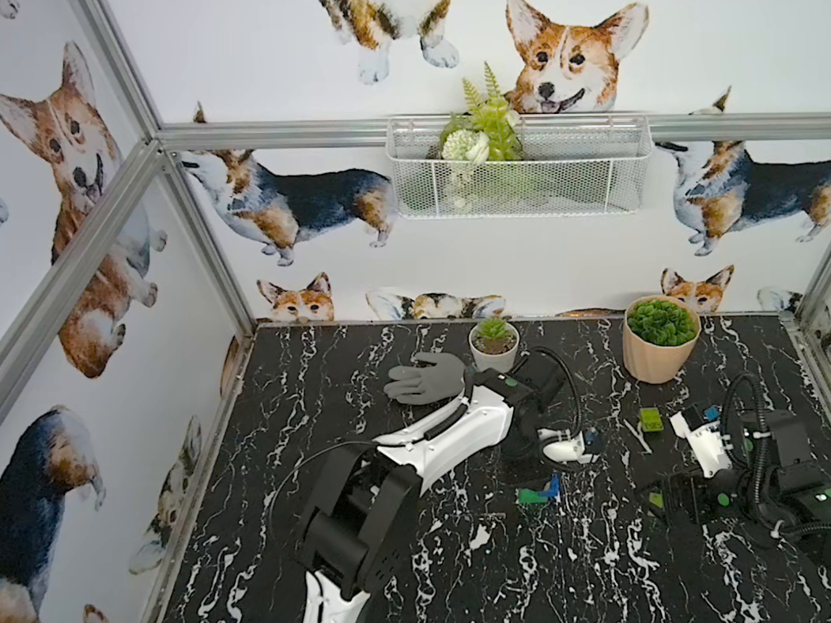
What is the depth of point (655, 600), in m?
0.872
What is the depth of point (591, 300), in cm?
128.9
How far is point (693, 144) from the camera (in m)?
1.002
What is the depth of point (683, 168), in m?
1.037
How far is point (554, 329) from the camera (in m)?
1.242
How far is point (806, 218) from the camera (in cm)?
111.7
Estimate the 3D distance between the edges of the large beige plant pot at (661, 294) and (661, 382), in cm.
16.4
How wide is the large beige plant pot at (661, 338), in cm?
13.6
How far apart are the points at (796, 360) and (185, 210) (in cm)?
117.4
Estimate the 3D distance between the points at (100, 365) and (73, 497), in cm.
17.8
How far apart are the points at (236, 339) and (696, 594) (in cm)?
101.2
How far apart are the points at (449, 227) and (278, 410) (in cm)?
47.2
